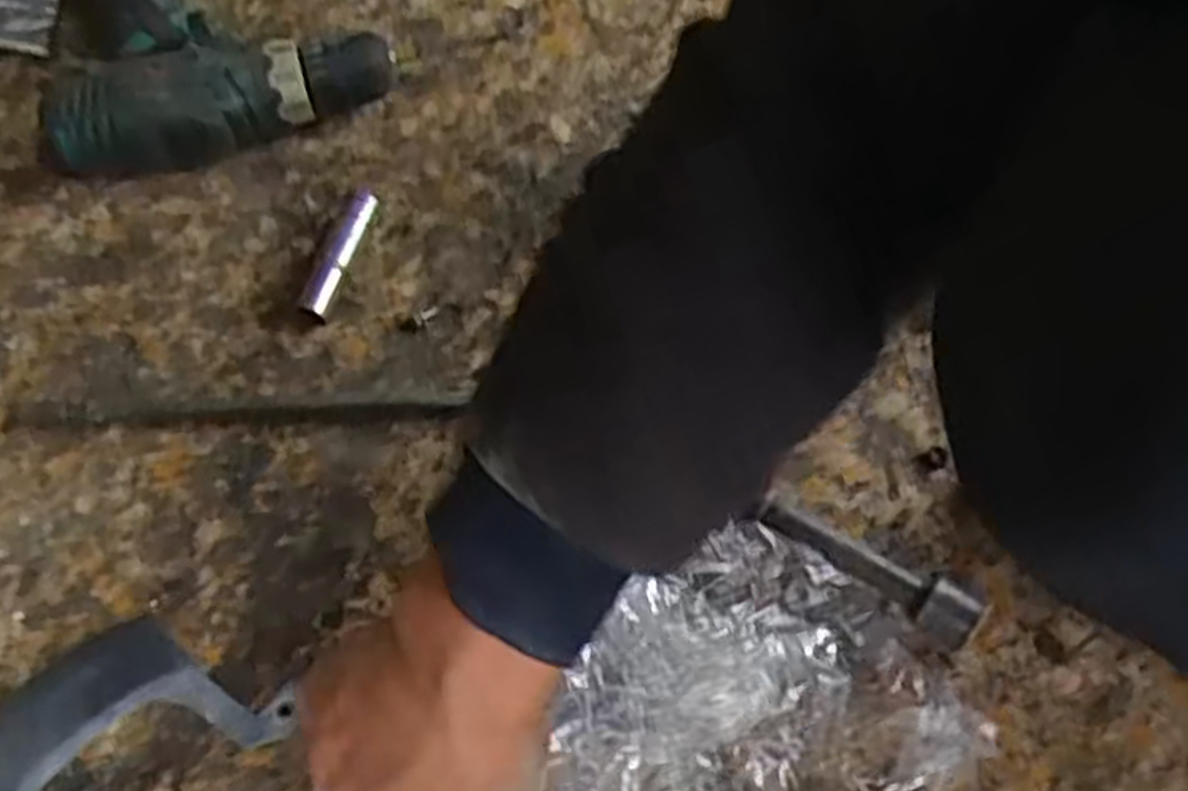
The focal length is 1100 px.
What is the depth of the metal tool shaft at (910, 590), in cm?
50.7
